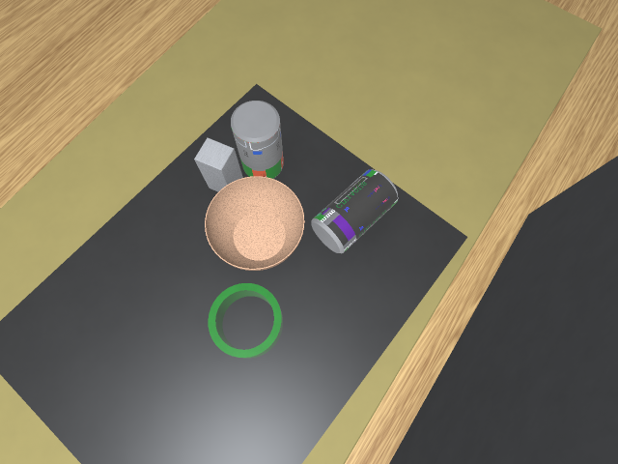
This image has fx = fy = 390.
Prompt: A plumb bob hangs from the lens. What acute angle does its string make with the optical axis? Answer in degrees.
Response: 19

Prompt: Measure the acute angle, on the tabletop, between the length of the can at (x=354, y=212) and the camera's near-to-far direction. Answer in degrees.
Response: 43

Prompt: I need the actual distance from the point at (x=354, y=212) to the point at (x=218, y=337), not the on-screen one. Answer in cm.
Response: 25

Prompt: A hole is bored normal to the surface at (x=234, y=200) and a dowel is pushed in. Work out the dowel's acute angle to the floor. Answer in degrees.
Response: 25

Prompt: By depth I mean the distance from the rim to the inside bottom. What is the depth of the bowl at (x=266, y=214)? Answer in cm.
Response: 6

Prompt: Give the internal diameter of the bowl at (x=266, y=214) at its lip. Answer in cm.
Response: 13

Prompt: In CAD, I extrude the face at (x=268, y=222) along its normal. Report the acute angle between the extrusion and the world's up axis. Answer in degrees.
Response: 0

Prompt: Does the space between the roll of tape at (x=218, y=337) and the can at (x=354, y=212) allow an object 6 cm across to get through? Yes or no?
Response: Yes.

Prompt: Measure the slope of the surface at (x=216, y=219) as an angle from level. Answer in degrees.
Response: 68

